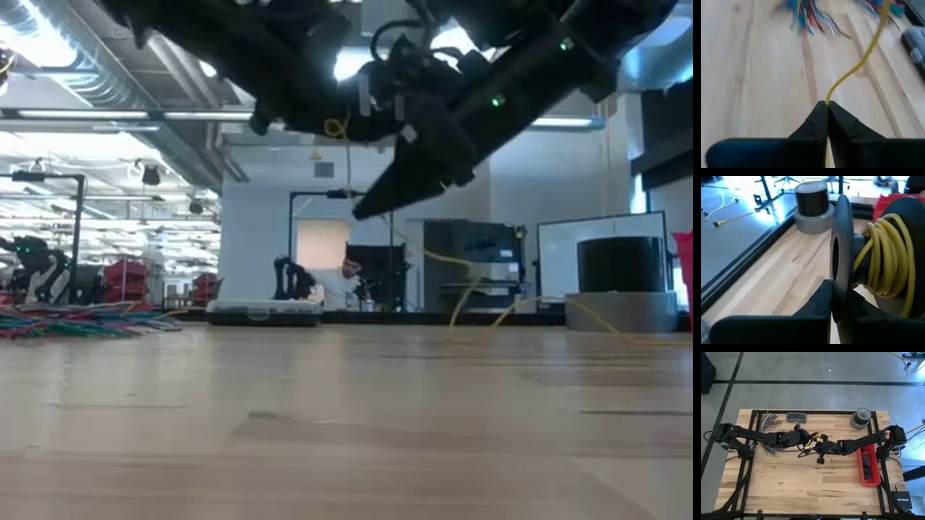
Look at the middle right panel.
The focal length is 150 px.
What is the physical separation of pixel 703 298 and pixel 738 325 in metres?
0.382

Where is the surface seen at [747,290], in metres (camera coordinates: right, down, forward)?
(-0.157, 0.073, 0.358)

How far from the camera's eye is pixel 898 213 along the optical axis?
10.2 cm

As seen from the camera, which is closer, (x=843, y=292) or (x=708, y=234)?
(x=843, y=292)

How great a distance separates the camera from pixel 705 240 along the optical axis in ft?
7.022

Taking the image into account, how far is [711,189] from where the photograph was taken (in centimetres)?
381.0

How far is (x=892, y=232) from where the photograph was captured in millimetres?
91

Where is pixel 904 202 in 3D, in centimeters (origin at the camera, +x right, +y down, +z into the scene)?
(5.9, -3.7, 9.6)

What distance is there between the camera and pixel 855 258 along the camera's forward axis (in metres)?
0.093

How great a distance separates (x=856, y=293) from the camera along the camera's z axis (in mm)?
79

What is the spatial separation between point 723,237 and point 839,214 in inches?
96.76

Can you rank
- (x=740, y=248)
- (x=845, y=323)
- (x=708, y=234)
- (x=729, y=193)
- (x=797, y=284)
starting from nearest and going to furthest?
1. (x=845, y=323)
2. (x=797, y=284)
3. (x=740, y=248)
4. (x=708, y=234)
5. (x=729, y=193)

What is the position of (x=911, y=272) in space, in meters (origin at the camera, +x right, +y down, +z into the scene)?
(0.055, 0.007, 0.083)

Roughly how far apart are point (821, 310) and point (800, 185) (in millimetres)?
482

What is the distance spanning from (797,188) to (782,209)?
236.4 centimetres

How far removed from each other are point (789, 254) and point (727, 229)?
2296 mm

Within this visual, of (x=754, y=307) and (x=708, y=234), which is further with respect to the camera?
(x=708, y=234)

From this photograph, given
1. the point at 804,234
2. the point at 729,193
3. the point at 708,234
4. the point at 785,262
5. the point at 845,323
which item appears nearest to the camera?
the point at 845,323

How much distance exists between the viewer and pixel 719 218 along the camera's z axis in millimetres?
2659

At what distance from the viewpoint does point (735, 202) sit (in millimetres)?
3151

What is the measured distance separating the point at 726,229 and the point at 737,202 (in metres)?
1.091

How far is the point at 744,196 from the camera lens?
331.7cm
